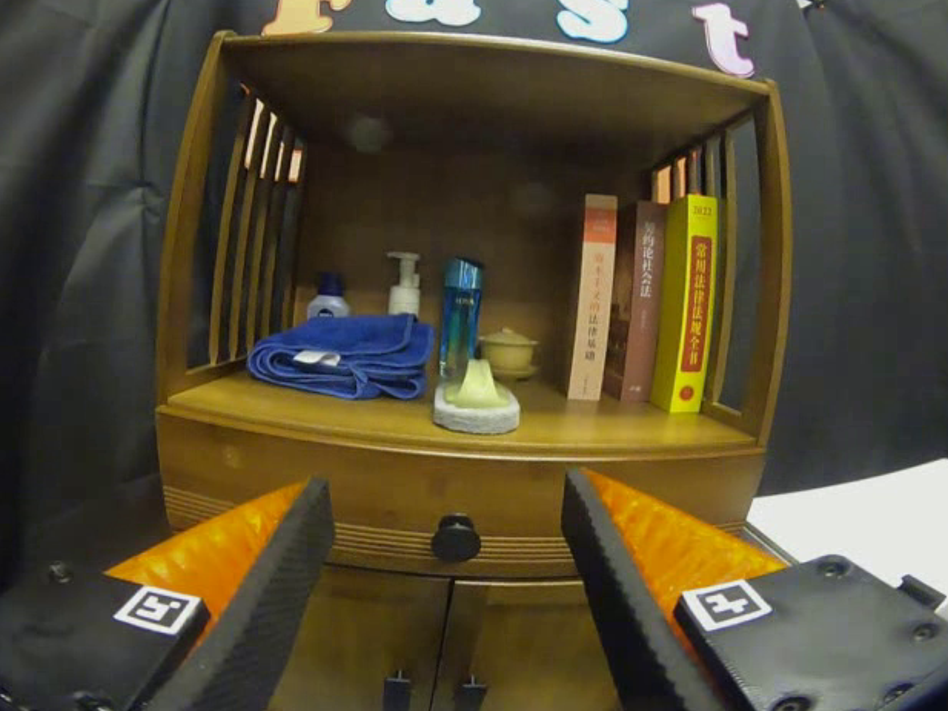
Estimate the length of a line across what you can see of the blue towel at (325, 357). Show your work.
Actual size ≈ 19.9 cm
Edge pixels: (248, 357), (429, 357)
Size in the image = 429 - 248 = 181 px
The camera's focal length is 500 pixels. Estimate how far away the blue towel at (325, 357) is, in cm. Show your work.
Distance = focal length * actual size / size in the image = 500 * 19.9 / 181 = 55.0 cm
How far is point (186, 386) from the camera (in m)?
0.430
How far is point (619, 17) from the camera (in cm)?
113.2
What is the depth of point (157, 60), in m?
1.022
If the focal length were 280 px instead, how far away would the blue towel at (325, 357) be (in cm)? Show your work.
Distance = focal length * actual size / size in the image = 280 * 19.9 / 181 = 30.8 cm
